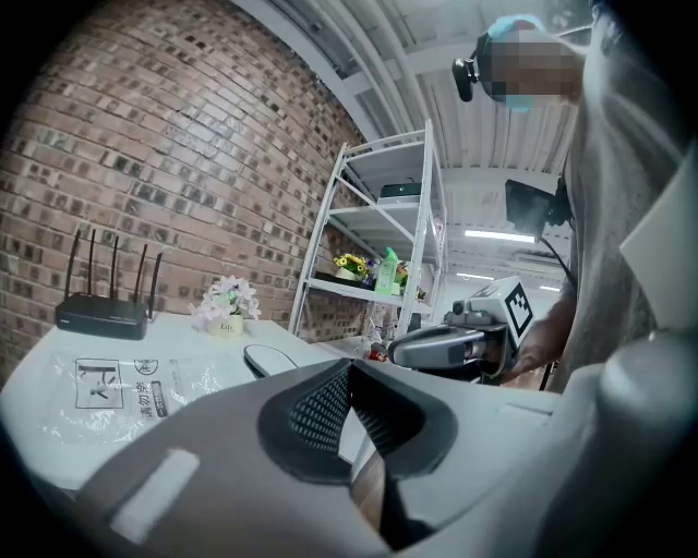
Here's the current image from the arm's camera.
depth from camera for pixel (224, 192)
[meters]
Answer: 0.539
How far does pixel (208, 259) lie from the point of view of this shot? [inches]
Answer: 21.3
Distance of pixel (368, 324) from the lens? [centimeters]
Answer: 167.4
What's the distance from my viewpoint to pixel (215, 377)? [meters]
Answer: 0.264
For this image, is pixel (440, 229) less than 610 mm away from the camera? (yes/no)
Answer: No
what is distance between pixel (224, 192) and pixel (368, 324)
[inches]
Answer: 62.7
